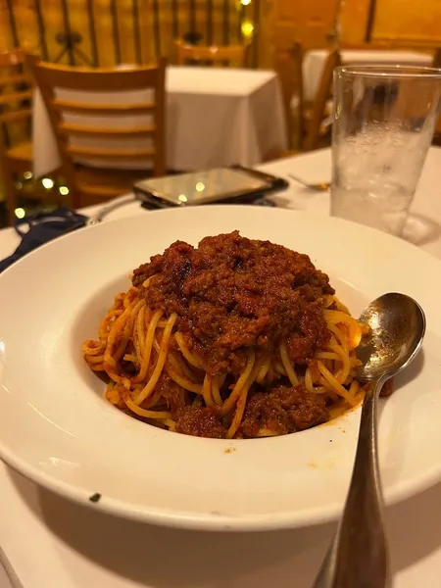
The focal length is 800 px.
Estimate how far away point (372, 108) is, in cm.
62.9
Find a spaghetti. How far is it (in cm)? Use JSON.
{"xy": [229, 342], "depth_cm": 46.2}
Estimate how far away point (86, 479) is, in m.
0.37
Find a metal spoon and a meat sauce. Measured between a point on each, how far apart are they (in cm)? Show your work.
Metal spoon: at (364, 491), depth ~ 35.2 cm
Meat sauce: at (242, 319), depth ~ 47.0 cm
Offset across the image ~ 8.7 cm
Depth offset = 47.0 - 35.2 = 11.8 cm
Total distance = sqrt(offset across the image**2 + depth offset**2) = sqrt(8.7**2 + 11.8**2) = 14.7 cm
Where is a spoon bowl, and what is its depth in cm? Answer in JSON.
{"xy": [390, 336], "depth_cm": 48.3}
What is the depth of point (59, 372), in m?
0.45
